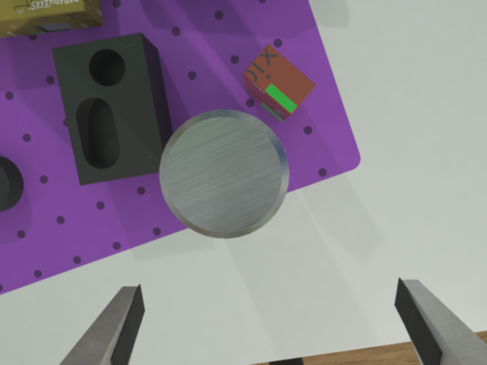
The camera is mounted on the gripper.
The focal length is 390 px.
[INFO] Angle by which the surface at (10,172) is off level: 90°
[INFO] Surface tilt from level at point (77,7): 2°
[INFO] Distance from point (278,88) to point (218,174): 3 inches
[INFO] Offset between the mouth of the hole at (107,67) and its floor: 1 inch
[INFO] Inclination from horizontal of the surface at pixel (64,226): 0°
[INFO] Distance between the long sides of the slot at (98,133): 1 inch
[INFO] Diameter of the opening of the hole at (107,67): 1 inch
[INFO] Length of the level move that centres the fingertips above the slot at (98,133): 5 inches
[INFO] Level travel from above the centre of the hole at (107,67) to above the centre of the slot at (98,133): 2 inches
